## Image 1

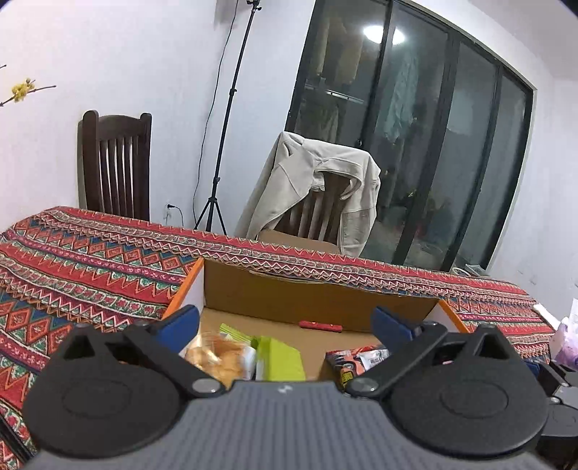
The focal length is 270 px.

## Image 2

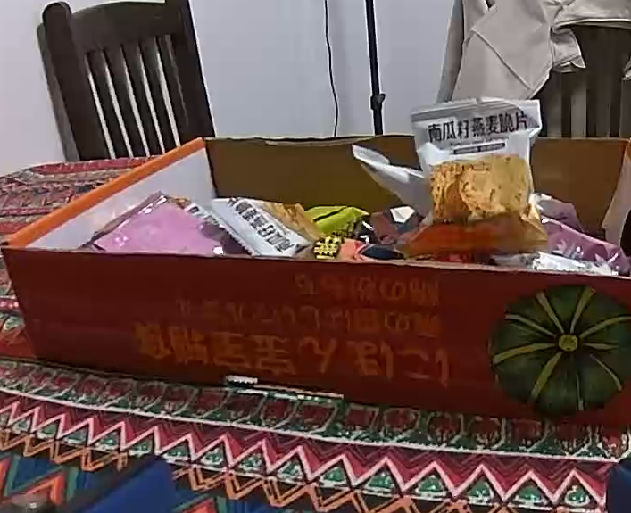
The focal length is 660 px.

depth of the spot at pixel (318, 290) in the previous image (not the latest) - 12.5 inches
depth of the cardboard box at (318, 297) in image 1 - 12.7 inches
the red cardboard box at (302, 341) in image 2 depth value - 11.0 inches
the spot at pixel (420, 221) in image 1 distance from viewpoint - 83.6 inches
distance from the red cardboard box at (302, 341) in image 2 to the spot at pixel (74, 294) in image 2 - 4.9 inches
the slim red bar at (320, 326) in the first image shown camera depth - 13.2 inches
